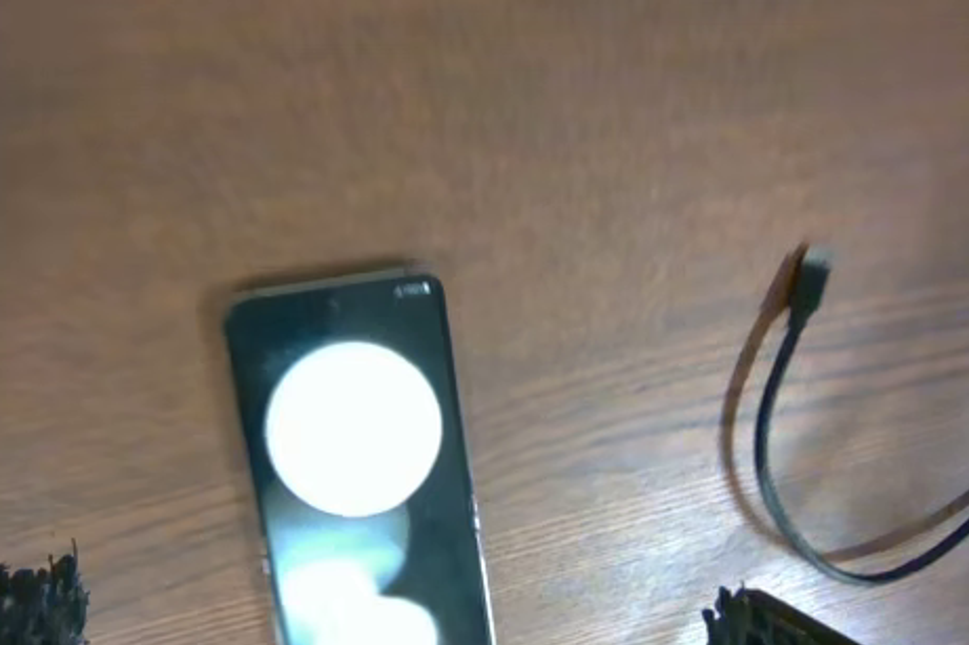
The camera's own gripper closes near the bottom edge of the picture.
### I need to center on the phone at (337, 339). Shift left or right?
Left.

### Guess how far the phone is from the lens.
8.6 inches.

